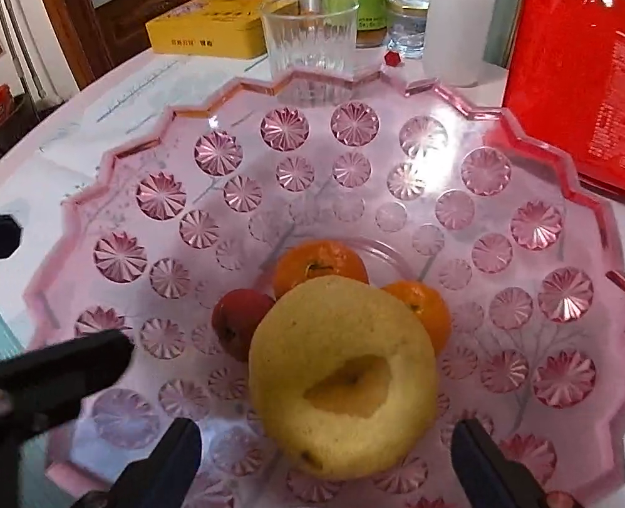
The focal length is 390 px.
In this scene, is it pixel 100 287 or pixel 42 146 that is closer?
pixel 100 287

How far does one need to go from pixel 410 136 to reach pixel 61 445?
237mm

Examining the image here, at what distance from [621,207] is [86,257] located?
1.252ft

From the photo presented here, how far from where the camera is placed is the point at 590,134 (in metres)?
0.22

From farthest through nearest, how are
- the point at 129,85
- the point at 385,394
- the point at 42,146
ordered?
the point at 129,85 → the point at 42,146 → the point at 385,394

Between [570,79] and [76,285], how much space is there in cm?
32.4

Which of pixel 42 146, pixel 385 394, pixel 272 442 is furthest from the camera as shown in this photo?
pixel 42 146

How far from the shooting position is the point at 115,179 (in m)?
0.19

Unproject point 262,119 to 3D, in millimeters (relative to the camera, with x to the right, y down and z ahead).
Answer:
(-31, -84, 227)

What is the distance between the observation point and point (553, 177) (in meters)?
0.17

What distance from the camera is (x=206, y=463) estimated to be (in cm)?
12.7

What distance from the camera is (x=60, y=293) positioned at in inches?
5.73

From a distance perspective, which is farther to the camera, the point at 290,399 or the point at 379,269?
the point at 379,269

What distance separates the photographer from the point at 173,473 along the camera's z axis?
0.08m

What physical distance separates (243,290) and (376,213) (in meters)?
0.10

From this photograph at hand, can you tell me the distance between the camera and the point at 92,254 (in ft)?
0.55

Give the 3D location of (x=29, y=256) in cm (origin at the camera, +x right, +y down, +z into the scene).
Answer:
(-22.6, -0.9, 24.6)

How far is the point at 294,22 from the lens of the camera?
0.870ft

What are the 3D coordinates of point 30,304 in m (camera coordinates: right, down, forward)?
(-0.124, 0.016, 0.133)

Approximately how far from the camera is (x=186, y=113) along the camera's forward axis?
21.0 cm

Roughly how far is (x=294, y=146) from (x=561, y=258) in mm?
165

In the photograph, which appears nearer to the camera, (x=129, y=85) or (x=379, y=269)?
(x=379, y=269)

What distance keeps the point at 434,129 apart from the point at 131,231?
7.15 inches
